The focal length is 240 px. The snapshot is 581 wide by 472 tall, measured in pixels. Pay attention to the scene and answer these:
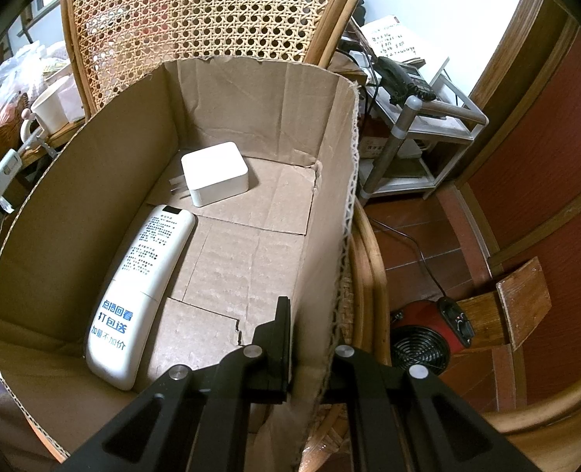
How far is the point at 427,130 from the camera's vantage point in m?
0.468

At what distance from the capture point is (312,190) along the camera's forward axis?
208 millimetres

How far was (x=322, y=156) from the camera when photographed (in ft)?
0.651

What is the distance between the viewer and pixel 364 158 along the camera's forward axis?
28.92 inches

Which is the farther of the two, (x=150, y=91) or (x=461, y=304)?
(x=461, y=304)

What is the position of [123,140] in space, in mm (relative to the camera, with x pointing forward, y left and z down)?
(137, 125, -72)

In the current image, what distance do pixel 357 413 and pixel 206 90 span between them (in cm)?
22.7

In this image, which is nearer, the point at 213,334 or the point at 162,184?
the point at 213,334

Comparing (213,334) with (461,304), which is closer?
(213,334)

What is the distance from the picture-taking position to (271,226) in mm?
191

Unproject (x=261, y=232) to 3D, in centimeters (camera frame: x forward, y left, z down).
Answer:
(18.8, 2.3, -0.3)

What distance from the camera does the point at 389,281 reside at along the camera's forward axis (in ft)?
2.171

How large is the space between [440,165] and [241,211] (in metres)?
0.789

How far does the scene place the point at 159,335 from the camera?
0.463ft

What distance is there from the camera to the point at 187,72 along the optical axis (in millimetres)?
155

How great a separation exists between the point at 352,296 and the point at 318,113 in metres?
0.145

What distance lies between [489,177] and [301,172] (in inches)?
35.17
